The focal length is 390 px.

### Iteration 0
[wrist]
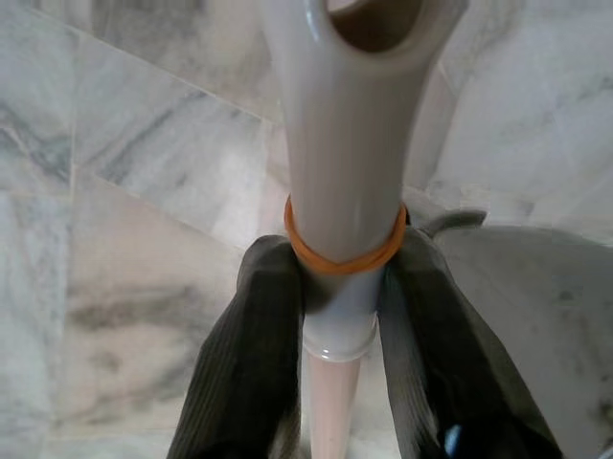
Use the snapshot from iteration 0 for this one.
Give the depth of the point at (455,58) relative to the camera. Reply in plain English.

599 millimeters from the camera.

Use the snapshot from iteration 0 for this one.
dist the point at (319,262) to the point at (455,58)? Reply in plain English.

627 millimeters


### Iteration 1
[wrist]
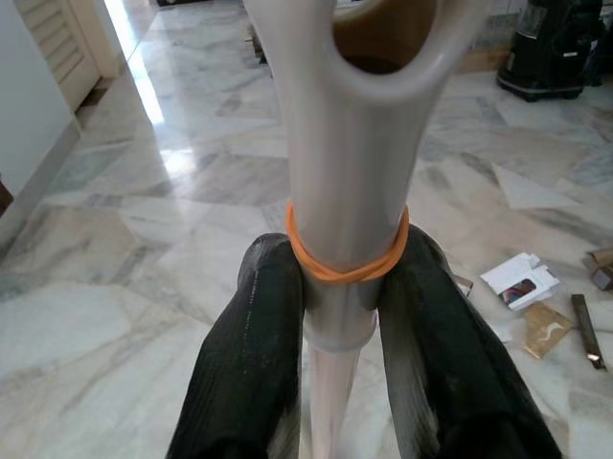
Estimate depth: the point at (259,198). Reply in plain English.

Estimated at 1342 millimeters.

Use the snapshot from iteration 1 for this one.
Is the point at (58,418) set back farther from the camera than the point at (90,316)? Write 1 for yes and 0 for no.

0


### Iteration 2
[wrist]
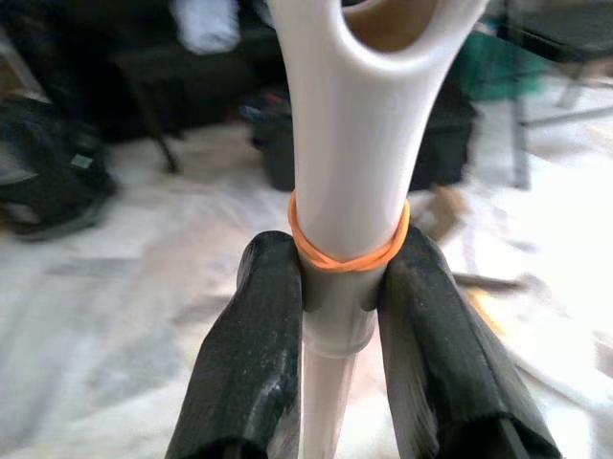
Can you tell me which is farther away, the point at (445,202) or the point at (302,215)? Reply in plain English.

Looks like the point at (445,202).

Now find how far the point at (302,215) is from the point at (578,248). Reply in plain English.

Somewhere around 1177 millimeters.

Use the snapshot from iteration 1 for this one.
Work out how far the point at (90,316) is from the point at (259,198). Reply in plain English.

They're about 614 millimeters apart.

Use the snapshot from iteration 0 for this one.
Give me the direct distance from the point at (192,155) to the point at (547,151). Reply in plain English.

Somewhere around 569 millimeters.

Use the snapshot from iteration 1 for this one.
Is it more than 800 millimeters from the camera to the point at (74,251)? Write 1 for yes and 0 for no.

1

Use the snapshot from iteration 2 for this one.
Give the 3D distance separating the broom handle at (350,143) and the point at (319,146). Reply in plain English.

Looks like 5 millimeters.

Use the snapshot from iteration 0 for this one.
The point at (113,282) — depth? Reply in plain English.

That's 679 millimeters.

